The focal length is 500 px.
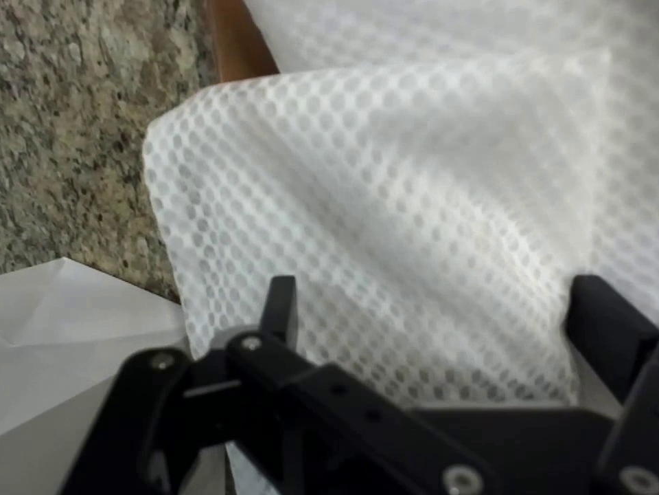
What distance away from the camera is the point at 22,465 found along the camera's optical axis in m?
0.197

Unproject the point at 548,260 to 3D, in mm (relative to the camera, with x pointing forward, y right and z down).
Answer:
(149, 66, 4)

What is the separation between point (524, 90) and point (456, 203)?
1.37 inches

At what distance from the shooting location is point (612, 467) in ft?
0.233

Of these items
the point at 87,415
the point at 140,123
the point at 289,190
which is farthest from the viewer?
the point at 140,123

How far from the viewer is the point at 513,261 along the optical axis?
0.145m

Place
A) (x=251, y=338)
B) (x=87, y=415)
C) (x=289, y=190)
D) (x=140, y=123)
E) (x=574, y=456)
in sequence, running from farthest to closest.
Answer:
(x=140, y=123), (x=87, y=415), (x=289, y=190), (x=251, y=338), (x=574, y=456)

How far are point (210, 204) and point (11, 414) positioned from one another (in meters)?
0.118

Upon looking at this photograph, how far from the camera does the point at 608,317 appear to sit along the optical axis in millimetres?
135

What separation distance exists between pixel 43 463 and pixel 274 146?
0.522ft

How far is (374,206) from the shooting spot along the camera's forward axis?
0.148 m

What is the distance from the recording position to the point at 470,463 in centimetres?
7.2

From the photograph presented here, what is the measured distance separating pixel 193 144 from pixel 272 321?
0.076 metres

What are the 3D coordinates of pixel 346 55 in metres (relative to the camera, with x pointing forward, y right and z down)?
(0.156, 0.005, -0.059)

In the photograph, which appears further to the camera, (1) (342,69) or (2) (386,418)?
(1) (342,69)

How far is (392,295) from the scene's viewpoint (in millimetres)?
156

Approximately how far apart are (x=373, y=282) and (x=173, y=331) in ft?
0.483

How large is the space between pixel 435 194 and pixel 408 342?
4.6cm

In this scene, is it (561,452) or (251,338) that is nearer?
(561,452)

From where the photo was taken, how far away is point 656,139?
0.425 ft

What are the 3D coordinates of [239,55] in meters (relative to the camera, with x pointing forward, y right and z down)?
(0.191, -0.034, -0.072)

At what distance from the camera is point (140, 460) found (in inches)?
3.24

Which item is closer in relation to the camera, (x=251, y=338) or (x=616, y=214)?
(x=251, y=338)
